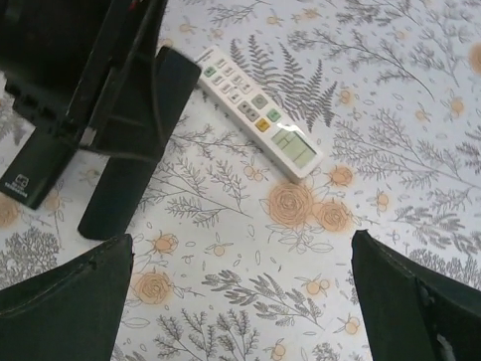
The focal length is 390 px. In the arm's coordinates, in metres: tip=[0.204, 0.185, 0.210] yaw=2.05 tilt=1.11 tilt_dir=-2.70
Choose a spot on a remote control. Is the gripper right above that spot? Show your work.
Remote control: at (238, 94)
Where the gripper would land: (230, 268)
Gap right in the picture ~ 0.005 m
Gap up in the picture ~ 0.152 m
Picture right, in the arm's axes = (cos(yaw), sin(yaw)) = (cos(2.05), sin(2.05)) = (-0.461, 0.887)
Picture up, in the arm's axes = (-sin(yaw), cos(yaw)) = (-0.887, -0.461)
Move = gap right * picture right + gap up * picture up = 0.005 * (-0.461, 0.887) + 0.152 * (-0.887, -0.461) = (-0.137, -0.066) m
New position = tip + move = (0.204, 0.185) + (-0.137, -0.066) = (0.067, 0.119) m
Length of the move = sqrt((-0.137)**2 + (-0.066)**2) = 0.152 m
Lined up (within 0.02 m)? 0.152 >= 0.02, so no
